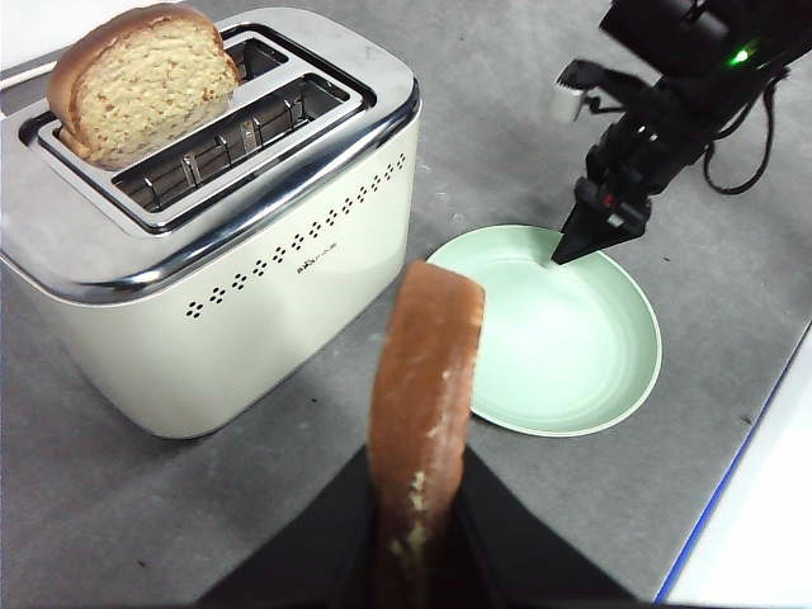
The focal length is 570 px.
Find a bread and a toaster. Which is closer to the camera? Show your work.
Bread: pixel (150, 75), depth ≈ 31.5 cm
Toaster: pixel (190, 272), depth ≈ 27.5 cm
Comparison: 27.5 < 31.5
Closer: toaster
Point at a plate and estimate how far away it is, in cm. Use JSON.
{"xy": [571, 345], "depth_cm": 47.8}
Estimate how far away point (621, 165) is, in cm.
43.8
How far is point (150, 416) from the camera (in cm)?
36.2
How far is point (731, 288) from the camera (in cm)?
53.4
